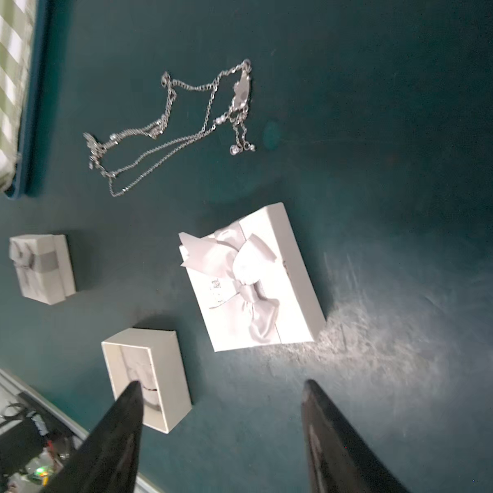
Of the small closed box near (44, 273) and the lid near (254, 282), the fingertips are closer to the lid.
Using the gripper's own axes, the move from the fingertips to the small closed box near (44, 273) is 20.0 cm to the left, 8.6 cm down and 20.5 cm forward.
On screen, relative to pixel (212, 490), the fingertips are higher.
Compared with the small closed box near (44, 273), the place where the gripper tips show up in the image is lower.
